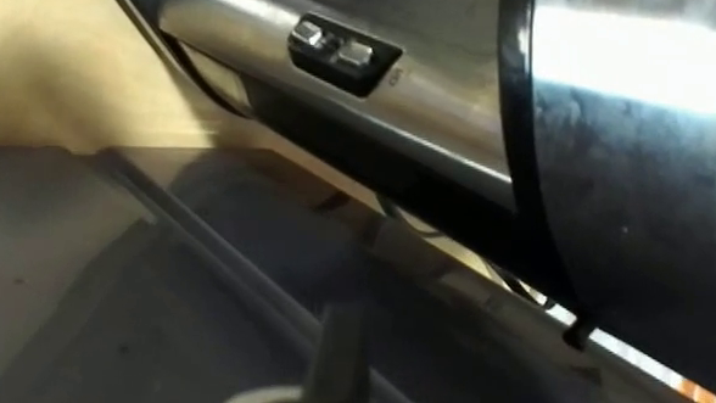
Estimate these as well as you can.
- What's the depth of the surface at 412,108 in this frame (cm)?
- 24.7 centimeters
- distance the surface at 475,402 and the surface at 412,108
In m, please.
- 0.081 meters
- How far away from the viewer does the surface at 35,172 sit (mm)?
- 375 millimeters
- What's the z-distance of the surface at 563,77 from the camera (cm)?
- 16.7 centimeters
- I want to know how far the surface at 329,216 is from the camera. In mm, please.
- 356 millimeters
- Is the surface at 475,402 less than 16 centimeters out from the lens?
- no
